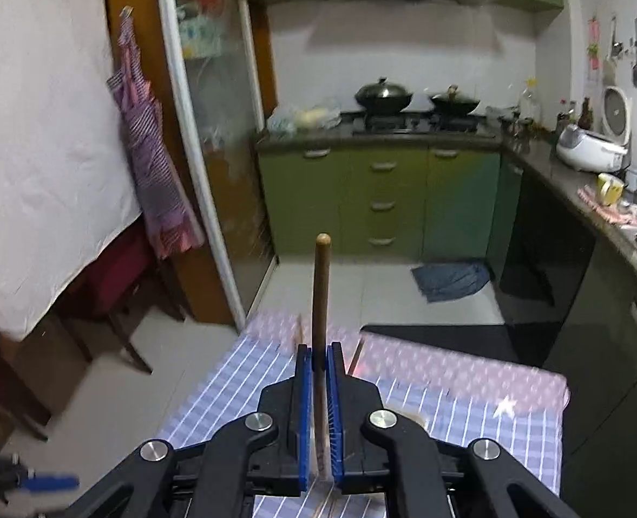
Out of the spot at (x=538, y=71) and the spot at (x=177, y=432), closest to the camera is the spot at (x=177, y=432).
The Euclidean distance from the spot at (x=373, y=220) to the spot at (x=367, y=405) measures 5.8 feet.
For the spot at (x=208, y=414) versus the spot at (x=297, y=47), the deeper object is the spot at (x=297, y=47).
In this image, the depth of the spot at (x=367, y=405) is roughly 0.3 feet.
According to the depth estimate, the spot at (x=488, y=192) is 5.2 feet from the camera.
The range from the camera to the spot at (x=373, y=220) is 5.9 feet.
